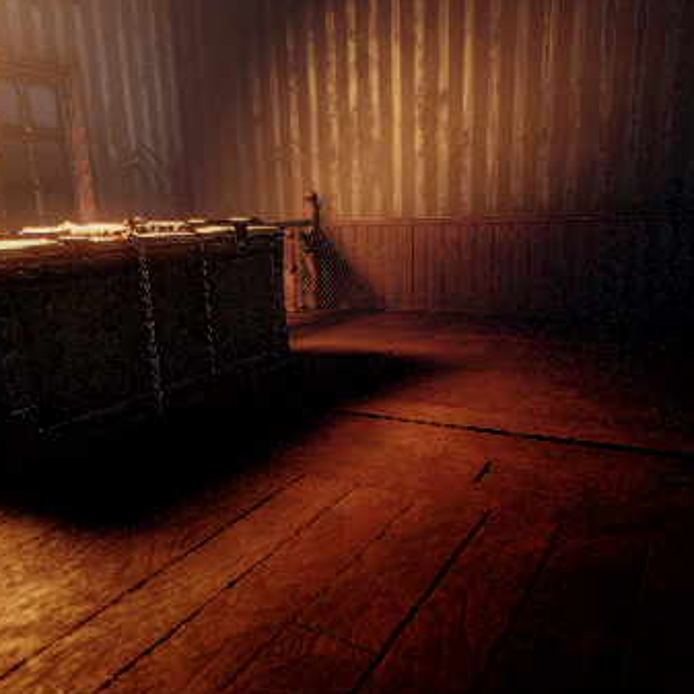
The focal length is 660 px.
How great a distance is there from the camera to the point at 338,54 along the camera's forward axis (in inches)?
250

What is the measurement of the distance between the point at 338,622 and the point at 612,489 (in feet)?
4.00

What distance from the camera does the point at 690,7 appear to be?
4972 millimetres

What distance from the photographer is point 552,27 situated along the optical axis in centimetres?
543

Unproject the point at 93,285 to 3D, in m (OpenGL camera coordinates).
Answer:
(-1.15, 0.27, -3.00)

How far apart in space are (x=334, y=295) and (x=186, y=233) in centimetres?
341

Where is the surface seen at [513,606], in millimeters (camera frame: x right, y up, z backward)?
(428, -669, -1653)

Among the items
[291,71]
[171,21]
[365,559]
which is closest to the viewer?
[365,559]

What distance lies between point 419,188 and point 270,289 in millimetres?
2550

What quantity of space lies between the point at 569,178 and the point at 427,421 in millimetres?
3359

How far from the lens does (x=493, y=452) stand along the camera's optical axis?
2.72m

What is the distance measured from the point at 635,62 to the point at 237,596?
16.8 ft

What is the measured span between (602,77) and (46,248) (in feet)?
14.6

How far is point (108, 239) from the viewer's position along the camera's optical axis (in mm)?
3035

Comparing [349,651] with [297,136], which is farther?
[297,136]

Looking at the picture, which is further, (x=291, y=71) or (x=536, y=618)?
(x=291, y=71)

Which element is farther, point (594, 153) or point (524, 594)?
point (594, 153)

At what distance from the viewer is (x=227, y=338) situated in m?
3.86

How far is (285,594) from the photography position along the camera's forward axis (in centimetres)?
174

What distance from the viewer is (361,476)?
98.6 inches

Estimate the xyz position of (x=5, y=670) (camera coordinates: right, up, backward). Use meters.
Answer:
(-0.79, -0.75, -1.46)

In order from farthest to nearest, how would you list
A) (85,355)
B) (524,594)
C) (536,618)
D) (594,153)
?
(594,153) > (85,355) > (524,594) > (536,618)

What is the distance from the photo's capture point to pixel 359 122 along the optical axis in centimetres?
637
